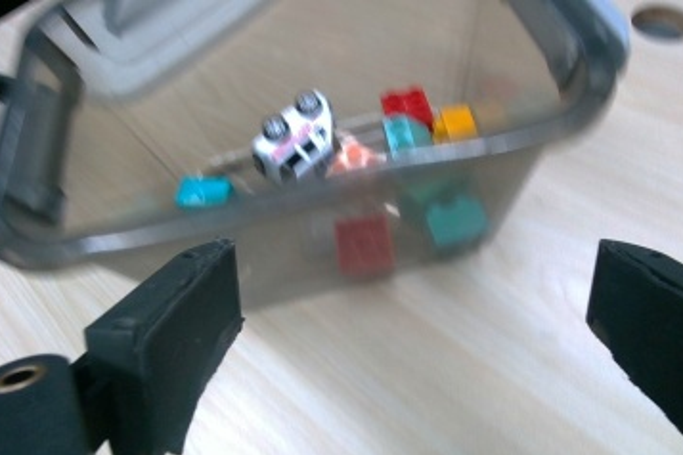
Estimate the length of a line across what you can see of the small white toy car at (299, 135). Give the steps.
Physical span ≈ 4.9 cm
Edges: (254, 140), (332, 133)
Apparent span = sqrt((332 - 254)^2 + (140 - 133)^2) = 78 px
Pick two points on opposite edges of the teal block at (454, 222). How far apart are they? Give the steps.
Physical span ≈ 3.1 cm
Edges: (429, 231), (484, 213)
Apparent span = sqrt((484 - 429)^2 + (231 - 213)^2) = 58 px
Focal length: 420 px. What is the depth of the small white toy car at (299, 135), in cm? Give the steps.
Distance = focal length * physical span / apparent span = 420 * 4.9 / 78 = 26.4 cm
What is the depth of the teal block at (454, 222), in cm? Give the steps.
Distance = focal length * physical span / apparent span = 420 * 3.1 / 58 = 22.4 cm
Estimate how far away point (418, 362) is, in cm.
23.1
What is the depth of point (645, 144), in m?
0.29
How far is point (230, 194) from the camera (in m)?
0.26
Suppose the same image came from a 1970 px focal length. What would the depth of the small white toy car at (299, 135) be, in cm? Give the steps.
Distance = focal length * physical span / apparent span = 1970 * 4.9 / 78 = 123.8 cm
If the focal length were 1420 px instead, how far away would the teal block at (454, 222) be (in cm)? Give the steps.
Distance = focal length * physical span / apparent span = 1420 * 3.1 / 58 = 75.9 cm
